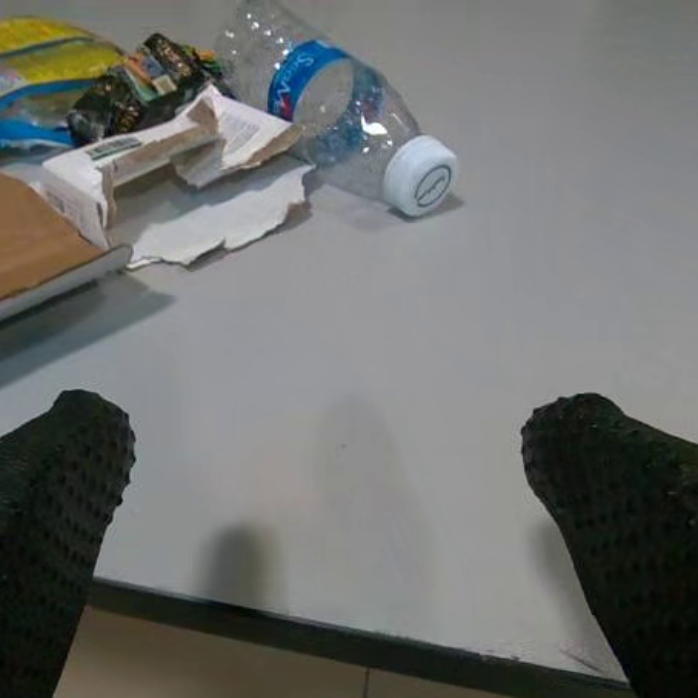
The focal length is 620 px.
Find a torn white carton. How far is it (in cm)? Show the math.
Location: (143, 191)
Endpoints: (76, 227), (296, 139)
Size in the image = √((296 − 76)² + (227 − 139)²) = 237 px
Actual size ≈ 10.8 cm
Distance from the camera = focal length × actual size ÷ size in the image = 620 × 10.8 ÷ 237 = 28.3 cm
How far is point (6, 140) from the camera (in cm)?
32.2
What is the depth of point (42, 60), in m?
0.345
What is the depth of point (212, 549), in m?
0.154
